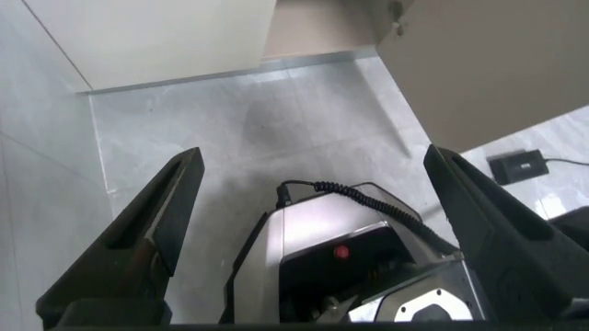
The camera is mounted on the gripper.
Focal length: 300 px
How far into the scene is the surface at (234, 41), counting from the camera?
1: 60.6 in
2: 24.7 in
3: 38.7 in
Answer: 2: 24.7 in
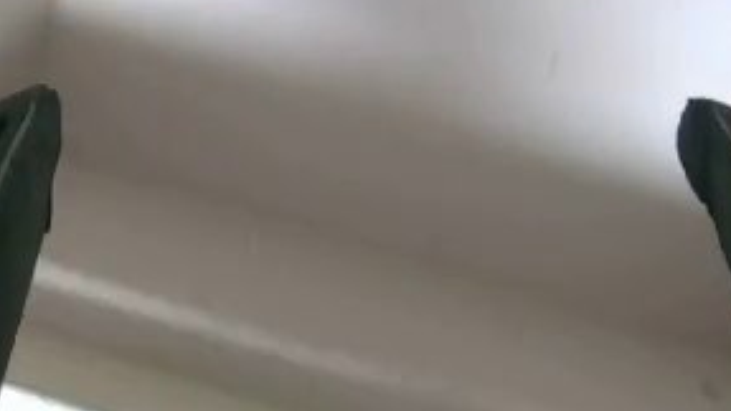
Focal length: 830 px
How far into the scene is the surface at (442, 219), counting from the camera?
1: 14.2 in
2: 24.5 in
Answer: 1: 14.2 in
